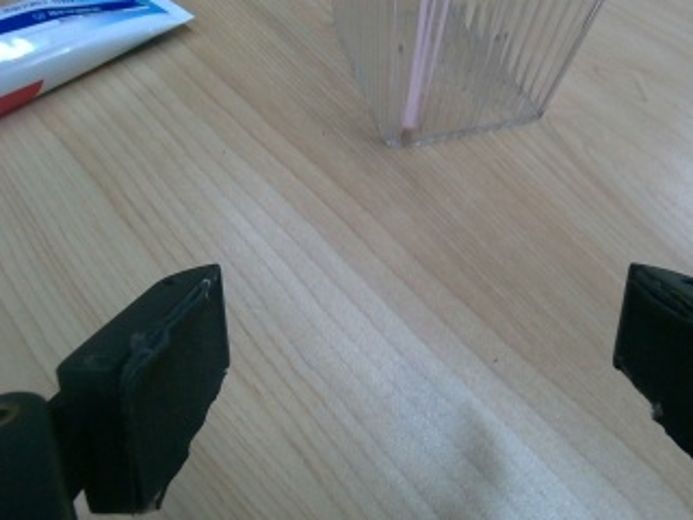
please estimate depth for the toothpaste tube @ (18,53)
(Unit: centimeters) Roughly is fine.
Estimated at 21 centimeters.
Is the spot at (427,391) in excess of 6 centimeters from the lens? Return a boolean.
True
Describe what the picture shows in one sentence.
Two black gripper fingers are spread over a light wood-grain surface, with a clear ridged container holding a thin pink item and part of a white, blue and red tube at the top.
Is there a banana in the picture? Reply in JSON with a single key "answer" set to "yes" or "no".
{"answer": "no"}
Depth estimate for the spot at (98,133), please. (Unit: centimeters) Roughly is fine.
It's roughly 22 centimeters from the lens.
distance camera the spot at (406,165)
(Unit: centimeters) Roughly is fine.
That's 20 centimeters.
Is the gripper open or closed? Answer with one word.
open
